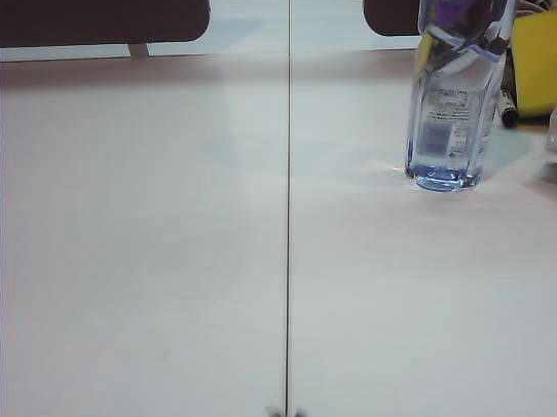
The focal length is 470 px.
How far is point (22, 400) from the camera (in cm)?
22.7
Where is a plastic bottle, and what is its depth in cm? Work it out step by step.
Pixel: (456, 92)
Endpoints: (412, 87), (498, 95)
Span in the image = √((498 − 412)² + (95 − 87)²) = 86 px
True span ≈ 6.0 cm
Distance from the camera = focal length × true span / span in the image = 470 × 6.0 / 86 = 32.8 cm
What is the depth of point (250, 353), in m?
0.248
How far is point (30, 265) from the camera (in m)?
0.303
